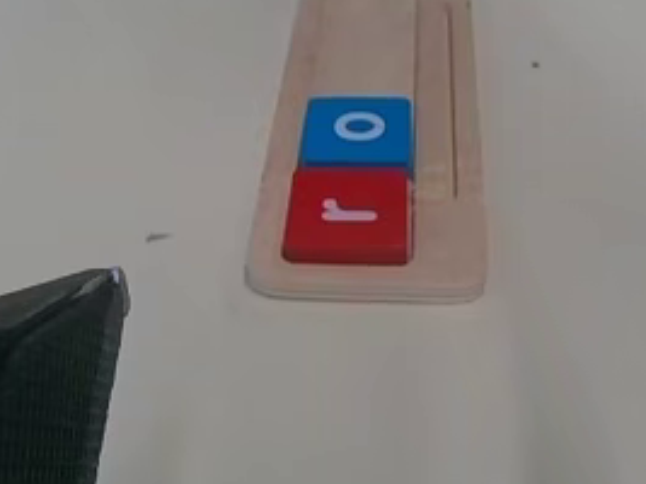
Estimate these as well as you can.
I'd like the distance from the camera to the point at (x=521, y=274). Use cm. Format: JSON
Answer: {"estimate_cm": 25.6}
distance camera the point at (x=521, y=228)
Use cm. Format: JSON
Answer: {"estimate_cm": 26.9}
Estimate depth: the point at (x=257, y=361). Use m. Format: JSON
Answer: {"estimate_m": 0.240}
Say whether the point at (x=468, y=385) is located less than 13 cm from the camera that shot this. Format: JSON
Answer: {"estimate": false}
